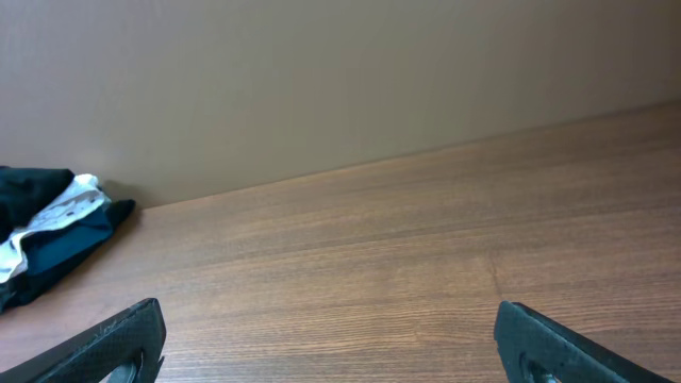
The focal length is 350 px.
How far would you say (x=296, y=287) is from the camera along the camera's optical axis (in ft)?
1.27

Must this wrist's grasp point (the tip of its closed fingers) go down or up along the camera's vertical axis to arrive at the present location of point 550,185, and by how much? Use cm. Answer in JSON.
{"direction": "up", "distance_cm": 4.1}

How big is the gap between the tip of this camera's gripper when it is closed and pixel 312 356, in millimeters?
235

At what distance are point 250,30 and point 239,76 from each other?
74 millimetres

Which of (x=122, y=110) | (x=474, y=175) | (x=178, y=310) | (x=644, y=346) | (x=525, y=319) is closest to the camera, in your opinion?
(x=525, y=319)

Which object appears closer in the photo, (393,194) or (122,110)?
(393,194)

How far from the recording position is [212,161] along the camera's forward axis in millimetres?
654

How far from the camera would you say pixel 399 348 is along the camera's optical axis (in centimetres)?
28.6

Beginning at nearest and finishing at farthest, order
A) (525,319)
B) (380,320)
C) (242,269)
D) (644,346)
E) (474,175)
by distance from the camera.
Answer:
(525,319) < (644,346) < (380,320) < (242,269) < (474,175)

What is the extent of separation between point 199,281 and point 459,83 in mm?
476

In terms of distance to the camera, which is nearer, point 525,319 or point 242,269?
point 525,319

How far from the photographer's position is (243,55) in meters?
0.54

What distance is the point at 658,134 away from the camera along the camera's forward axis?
1.530 feet

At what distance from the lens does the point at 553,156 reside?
19.11 inches

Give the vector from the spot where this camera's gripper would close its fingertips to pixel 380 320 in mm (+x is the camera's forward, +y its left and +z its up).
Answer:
(222, -40, -85)

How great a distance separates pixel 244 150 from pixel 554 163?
49.8 centimetres

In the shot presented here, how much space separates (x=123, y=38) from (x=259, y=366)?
0.53m

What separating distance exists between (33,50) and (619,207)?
862 mm

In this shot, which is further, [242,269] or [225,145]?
[225,145]

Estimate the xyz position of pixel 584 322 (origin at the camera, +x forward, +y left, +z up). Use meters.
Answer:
(0.263, -0.191, -0.102)

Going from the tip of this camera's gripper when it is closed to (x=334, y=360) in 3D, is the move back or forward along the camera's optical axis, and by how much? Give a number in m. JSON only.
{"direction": "forward", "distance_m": 0.197}

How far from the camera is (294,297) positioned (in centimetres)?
37.4

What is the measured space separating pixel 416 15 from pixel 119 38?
462mm

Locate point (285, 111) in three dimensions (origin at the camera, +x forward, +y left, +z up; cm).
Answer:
(58.6, 8.8, 13.4)

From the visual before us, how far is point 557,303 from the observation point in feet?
0.93

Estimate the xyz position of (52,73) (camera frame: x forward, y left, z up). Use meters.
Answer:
(0.584, 0.487, 0.199)

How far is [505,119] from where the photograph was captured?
0.56 meters
